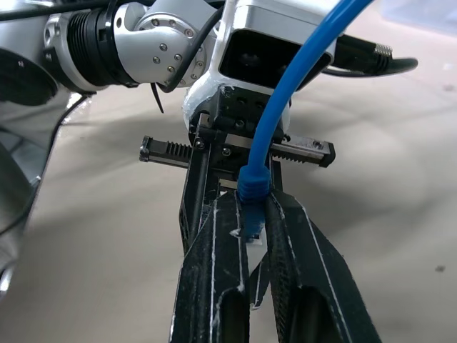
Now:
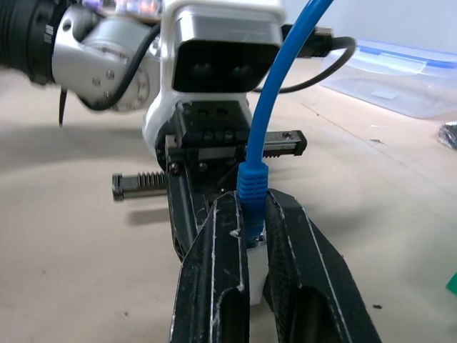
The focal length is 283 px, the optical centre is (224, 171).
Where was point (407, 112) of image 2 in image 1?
out of view
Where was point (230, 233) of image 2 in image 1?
on the gripper
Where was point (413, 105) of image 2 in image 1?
out of view
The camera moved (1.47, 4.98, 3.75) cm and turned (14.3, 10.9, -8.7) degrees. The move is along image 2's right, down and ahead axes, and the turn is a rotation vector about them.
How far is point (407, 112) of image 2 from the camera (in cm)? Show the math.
In image 1: out of view, so can't triangulate
Depth by eye ≈ 31.8 cm
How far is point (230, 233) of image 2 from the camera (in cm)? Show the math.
In image 1: it moves with the camera, so can't triangulate
Depth by eye ≈ 6.9 cm
